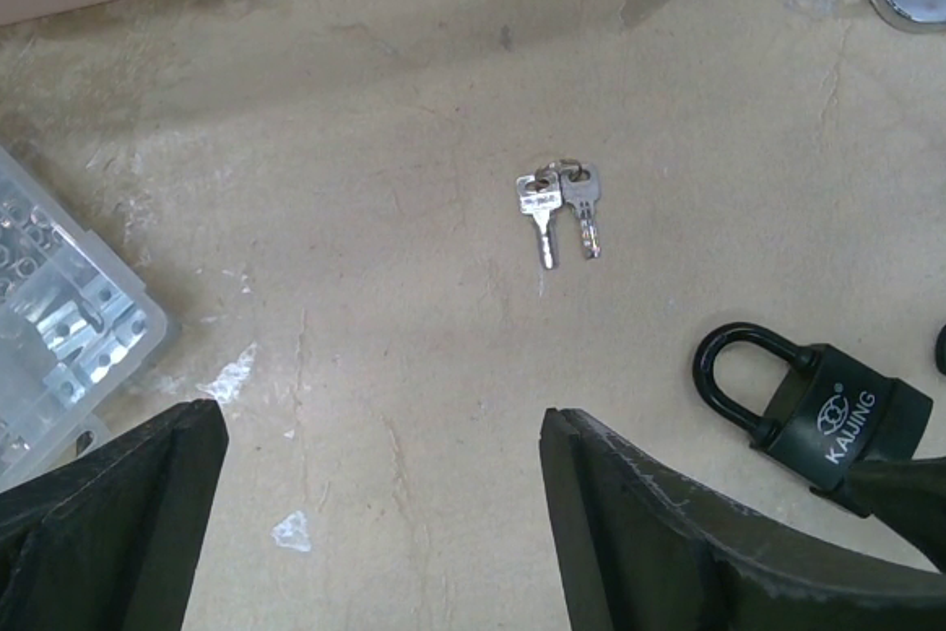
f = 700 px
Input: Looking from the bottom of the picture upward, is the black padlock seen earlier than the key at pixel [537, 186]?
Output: yes
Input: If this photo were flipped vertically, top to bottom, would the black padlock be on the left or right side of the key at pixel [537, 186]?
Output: right
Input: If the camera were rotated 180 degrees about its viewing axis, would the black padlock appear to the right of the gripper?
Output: no
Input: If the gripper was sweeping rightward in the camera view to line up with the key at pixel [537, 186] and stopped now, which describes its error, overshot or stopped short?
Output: stopped short
